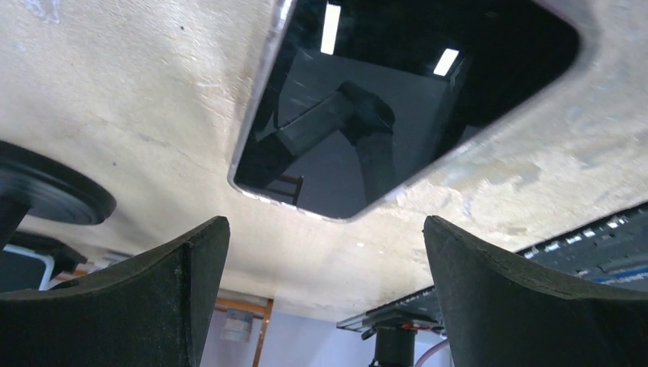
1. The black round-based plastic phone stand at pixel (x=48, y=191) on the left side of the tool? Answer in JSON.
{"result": true}
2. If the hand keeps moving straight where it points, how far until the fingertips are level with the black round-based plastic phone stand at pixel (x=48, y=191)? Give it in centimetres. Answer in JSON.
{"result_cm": 5.1}
